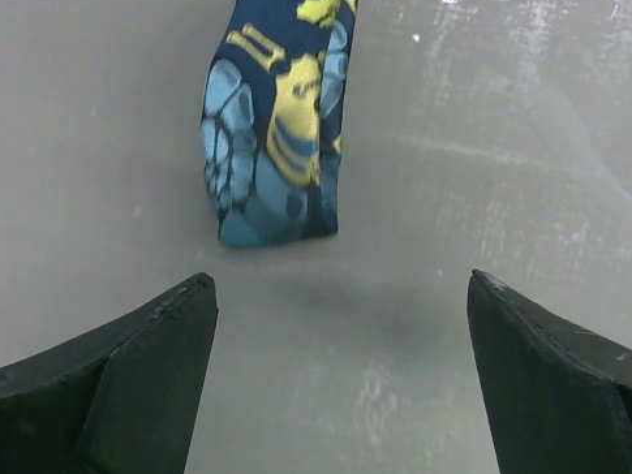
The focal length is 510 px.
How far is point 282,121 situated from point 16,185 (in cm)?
12.0

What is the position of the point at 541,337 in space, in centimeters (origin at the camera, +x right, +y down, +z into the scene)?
(4.2, 1.9, 9.4)

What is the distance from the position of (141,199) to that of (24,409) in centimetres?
13.3

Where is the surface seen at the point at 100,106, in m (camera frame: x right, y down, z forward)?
(-0.078, -0.048, 0.185)

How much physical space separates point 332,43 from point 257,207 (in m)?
0.051

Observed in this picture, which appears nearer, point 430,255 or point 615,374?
point 615,374

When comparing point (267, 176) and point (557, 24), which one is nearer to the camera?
point (267, 176)

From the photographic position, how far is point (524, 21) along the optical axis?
16.6 centimetres

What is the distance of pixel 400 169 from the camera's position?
17.8 cm

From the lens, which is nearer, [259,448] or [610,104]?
[610,104]

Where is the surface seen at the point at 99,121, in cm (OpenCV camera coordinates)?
(-7.9, -4.2, 18.6)

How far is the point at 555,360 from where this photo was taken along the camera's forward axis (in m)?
0.085

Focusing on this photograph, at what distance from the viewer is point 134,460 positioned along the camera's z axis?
3.75 inches

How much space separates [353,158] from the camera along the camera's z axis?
179 mm

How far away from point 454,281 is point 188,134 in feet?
0.359

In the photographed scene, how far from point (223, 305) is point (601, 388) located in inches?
5.62

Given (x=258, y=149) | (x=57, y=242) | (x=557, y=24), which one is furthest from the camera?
(x=57, y=242)

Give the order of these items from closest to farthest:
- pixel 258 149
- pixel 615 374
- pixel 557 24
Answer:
pixel 615 374, pixel 258 149, pixel 557 24

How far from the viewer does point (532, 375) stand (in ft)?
0.318

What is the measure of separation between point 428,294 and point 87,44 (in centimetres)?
15.2

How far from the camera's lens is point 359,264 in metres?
0.185

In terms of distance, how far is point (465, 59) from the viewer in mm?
170

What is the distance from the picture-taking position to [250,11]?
145 mm
